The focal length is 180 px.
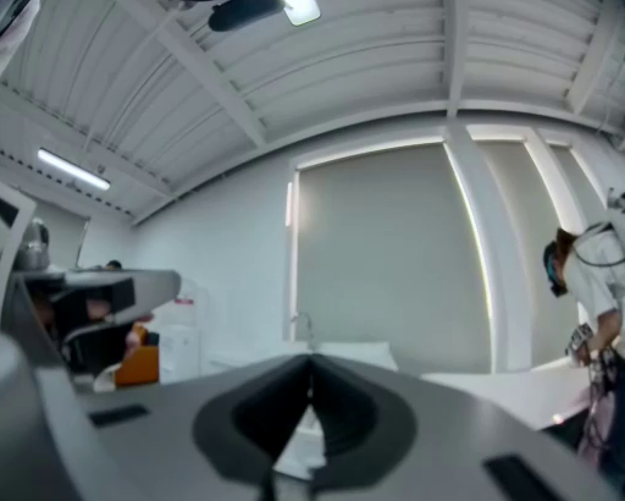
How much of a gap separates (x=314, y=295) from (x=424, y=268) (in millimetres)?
843

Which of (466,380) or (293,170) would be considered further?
(293,170)

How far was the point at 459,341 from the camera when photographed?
0.946m

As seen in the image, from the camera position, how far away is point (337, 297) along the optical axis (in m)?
1.348

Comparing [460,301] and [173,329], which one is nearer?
[460,301]

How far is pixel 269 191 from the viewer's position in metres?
1.744

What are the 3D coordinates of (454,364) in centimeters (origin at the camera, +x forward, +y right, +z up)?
(91.0, 95.6, -74.0)

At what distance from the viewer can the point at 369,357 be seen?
0.902 metres

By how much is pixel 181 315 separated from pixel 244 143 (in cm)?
191.5

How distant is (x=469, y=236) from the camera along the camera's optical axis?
1109mm

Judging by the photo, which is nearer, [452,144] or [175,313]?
[452,144]

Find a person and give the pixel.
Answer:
(615,313)

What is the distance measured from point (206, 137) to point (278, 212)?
125.8cm

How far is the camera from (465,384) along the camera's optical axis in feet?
2.231

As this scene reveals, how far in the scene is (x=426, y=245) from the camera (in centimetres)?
121.5

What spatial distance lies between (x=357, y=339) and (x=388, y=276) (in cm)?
50.3

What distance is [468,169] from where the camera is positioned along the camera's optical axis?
1.119 meters

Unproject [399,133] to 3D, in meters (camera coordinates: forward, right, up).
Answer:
(1.403, 0.760, 1.032)
